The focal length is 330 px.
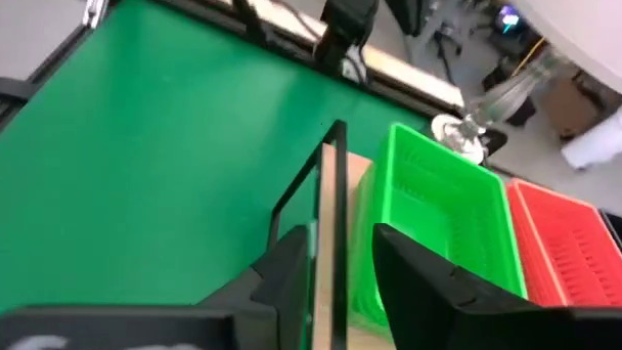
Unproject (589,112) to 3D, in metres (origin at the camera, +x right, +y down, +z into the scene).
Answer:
(2.488, -0.561, 2.964)

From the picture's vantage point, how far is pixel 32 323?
3.4cm

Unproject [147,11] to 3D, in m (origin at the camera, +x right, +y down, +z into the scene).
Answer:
(-0.266, -0.266, 0.537)

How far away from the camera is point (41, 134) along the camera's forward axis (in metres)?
0.36

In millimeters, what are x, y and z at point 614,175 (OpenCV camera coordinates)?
(2914, 5, 3184)

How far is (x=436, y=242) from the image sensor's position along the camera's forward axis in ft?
0.95

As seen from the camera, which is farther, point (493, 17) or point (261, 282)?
point (493, 17)

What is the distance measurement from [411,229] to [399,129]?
0.09 meters

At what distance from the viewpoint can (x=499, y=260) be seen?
23.4 centimetres

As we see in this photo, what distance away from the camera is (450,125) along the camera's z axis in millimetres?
648

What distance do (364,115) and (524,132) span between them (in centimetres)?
286.3

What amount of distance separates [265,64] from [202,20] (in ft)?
0.43

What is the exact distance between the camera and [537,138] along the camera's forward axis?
2.92 meters

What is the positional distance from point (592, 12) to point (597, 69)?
0.204ft

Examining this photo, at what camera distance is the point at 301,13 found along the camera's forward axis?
0.70 metres

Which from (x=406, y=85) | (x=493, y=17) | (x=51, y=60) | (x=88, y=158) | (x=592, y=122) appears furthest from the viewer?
(x=493, y=17)

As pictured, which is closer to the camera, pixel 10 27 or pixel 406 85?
pixel 10 27

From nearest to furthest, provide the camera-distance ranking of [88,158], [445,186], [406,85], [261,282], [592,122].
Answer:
[261,282] < [445,186] < [88,158] < [406,85] < [592,122]

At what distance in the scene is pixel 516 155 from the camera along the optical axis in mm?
2592

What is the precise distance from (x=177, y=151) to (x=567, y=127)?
3.75m

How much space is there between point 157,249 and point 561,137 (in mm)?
3811

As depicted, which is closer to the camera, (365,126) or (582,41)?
(582,41)

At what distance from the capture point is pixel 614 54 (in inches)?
14.88
